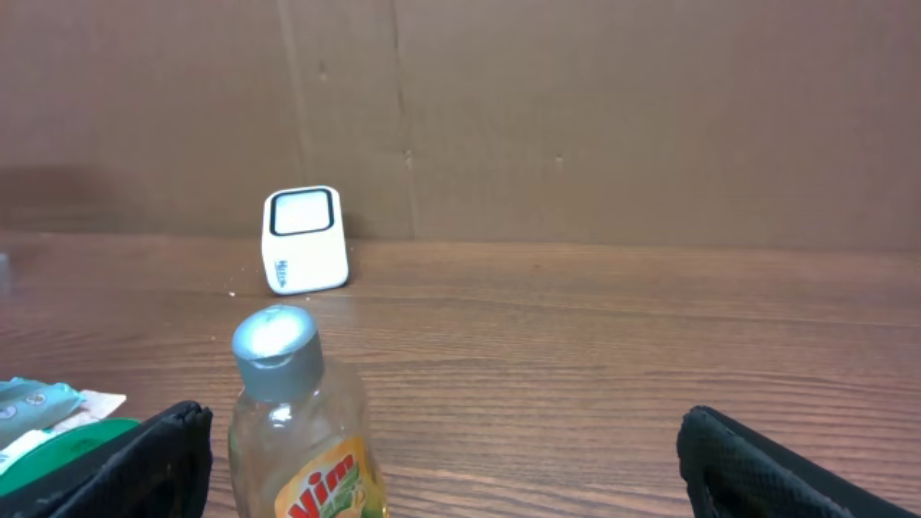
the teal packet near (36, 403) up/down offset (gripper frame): 16.5 centimetres down
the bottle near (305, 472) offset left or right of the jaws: 5.9 centimetres to the left
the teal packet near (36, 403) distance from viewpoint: 33.6 centimetres
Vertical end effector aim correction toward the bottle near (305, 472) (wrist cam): down
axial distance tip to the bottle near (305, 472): 5.8 centimetres
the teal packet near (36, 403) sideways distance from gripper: 30.6 centimetres to the left
